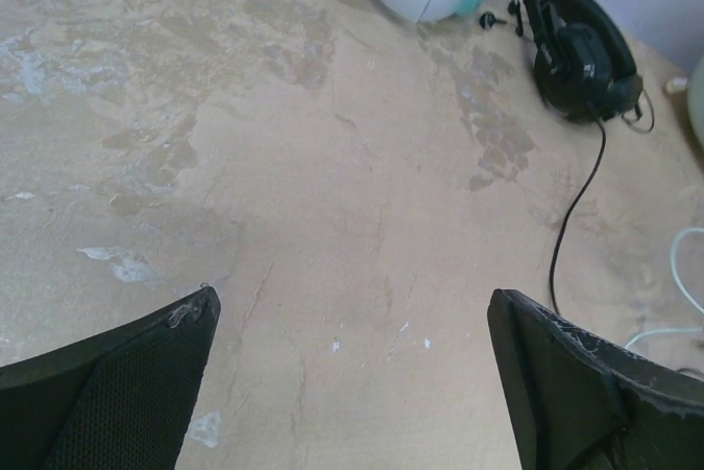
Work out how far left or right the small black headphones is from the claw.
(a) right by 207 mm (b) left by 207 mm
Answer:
a
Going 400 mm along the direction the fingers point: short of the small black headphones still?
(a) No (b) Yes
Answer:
a
